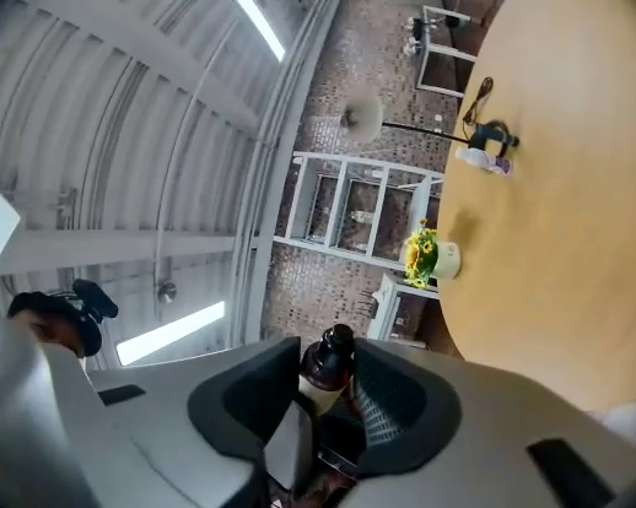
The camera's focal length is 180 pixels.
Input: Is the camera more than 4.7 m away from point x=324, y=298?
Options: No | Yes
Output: No
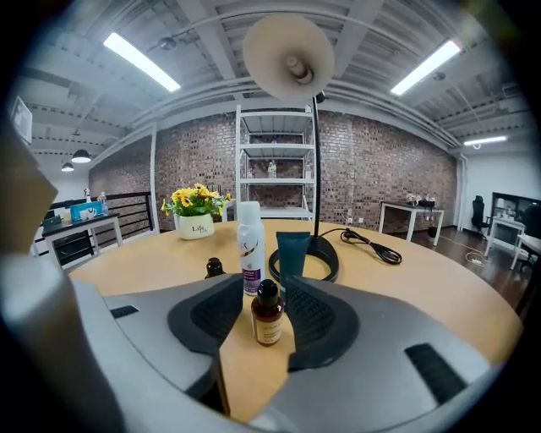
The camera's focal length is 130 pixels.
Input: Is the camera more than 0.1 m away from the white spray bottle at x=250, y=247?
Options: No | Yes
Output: Yes
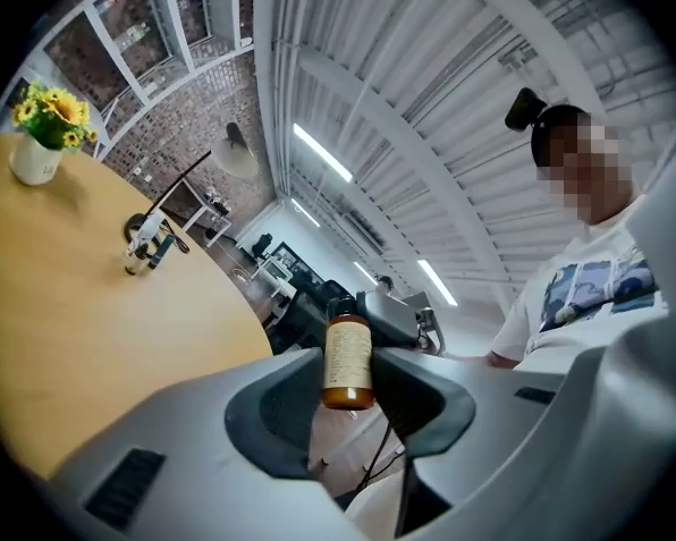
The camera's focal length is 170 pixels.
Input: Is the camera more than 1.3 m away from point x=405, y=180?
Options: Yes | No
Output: Yes
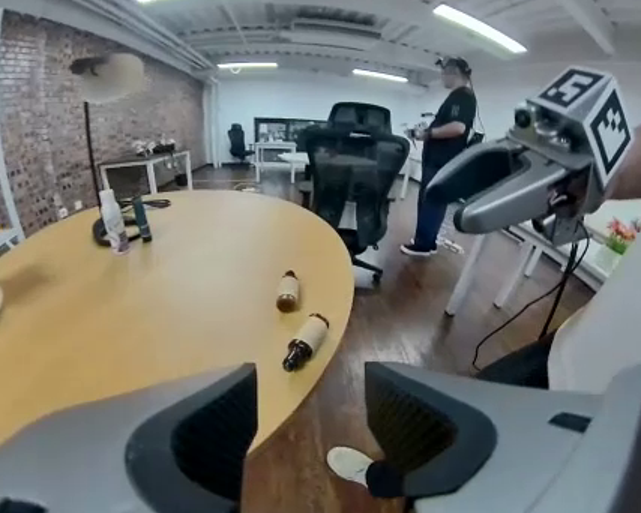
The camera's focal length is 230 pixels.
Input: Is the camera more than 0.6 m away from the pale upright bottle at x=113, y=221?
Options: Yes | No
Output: No
